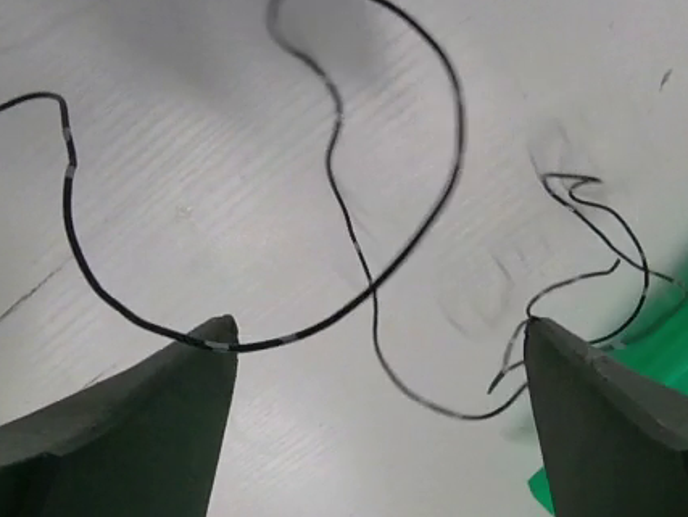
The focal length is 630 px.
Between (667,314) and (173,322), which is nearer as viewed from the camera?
(173,322)

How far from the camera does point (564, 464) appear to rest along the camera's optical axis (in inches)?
4.64

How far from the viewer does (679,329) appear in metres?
0.26

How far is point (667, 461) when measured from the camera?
0.07 metres

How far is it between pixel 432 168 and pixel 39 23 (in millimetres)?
119

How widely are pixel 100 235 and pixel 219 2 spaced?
3.21 inches

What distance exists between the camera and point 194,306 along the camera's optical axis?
22.5cm

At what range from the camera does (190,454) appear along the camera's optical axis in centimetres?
11.7

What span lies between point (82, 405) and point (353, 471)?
234 millimetres

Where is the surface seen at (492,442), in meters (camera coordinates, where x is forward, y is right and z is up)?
(0.320, 0.076, -0.094)

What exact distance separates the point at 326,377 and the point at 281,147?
10.9cm

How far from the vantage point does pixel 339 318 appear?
0.796ft

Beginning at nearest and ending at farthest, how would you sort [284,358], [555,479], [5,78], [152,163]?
[555,479], [5,78], [152,163], [284,358]

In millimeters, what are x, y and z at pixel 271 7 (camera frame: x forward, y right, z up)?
(167, -19, 66)

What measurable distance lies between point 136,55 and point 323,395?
15.7 cm

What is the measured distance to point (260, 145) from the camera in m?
0.19

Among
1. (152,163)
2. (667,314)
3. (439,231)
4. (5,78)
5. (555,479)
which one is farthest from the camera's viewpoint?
(667,314)

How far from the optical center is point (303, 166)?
19.9cm

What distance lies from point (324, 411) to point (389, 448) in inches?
1.89

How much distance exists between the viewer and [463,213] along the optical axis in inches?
8.80

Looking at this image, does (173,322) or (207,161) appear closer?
(207,161)

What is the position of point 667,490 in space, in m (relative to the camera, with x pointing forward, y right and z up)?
(0.074, 0.039, -0.028)
